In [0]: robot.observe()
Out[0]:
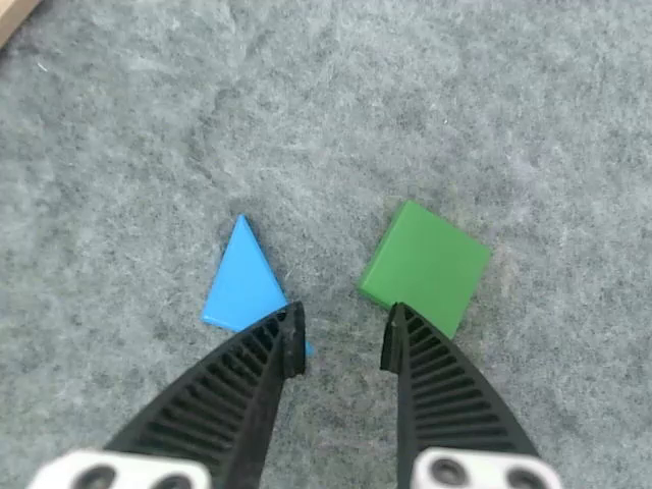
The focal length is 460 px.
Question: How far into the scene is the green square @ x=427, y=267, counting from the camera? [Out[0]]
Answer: about 153 mm

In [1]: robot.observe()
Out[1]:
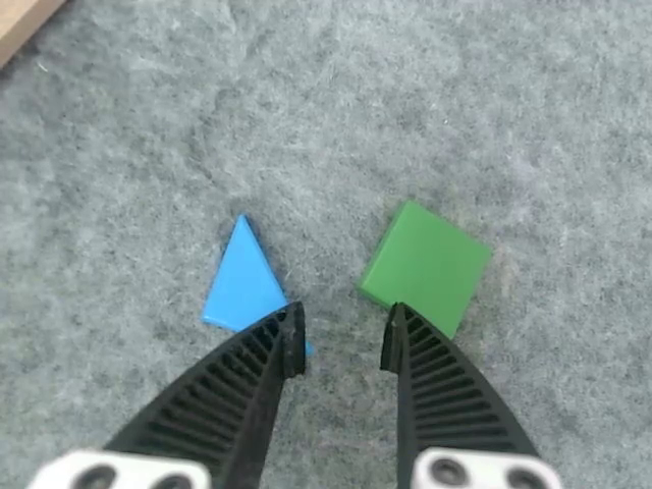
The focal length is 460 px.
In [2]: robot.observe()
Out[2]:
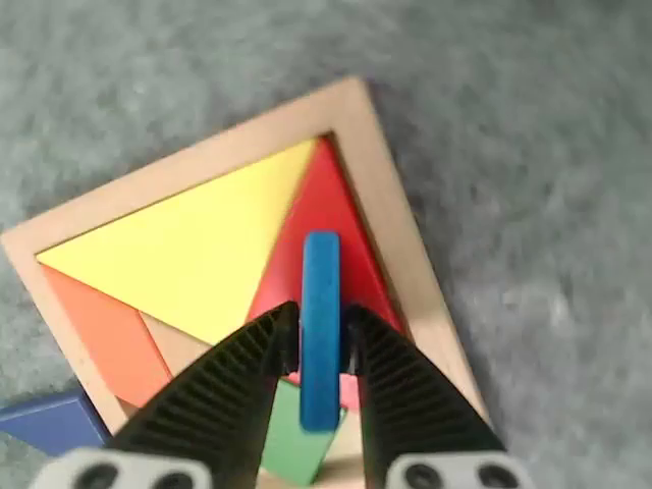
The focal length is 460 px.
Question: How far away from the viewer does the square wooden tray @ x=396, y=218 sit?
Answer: about 127 mm

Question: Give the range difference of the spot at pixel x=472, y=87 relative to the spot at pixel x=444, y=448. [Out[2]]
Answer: about 34 mm

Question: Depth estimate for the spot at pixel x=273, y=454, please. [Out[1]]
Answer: about 141 mm

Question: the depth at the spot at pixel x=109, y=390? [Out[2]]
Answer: about 162 mm

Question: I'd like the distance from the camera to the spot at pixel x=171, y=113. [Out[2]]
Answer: about 136 mm

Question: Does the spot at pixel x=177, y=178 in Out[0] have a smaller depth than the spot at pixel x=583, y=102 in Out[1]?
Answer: yes

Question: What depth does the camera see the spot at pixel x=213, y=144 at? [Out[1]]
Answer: about 152 mm

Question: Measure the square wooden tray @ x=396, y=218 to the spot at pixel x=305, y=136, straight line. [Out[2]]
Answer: about 34 mm

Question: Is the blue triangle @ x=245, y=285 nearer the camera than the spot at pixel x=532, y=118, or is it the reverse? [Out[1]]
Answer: the blue triangle @ x=245, y=285

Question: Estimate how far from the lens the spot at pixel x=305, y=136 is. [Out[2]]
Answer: about 124 mm

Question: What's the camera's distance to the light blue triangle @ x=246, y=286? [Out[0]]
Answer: about 140 mm

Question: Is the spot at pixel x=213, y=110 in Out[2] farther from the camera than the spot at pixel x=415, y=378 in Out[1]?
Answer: yes

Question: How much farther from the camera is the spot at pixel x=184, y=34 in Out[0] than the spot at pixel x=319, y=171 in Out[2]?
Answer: 32 mm

